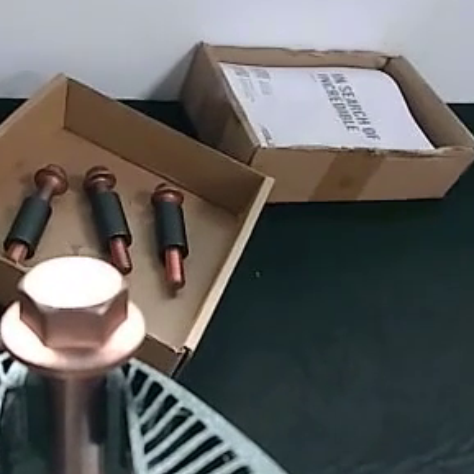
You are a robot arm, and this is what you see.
Query: What's the end-to-end length of the box seen at <314, 173>? Answer in centimeters. Digits only.
Result: 22.2
Query: Find the depth of the box seen at <314, 173>. Answer in centimeters. Digits only.
Result: 54.1
Query: distance camera the copper bolt seen at <72, 327>
Answer in centimeters. Digits only.
Result: 11.1
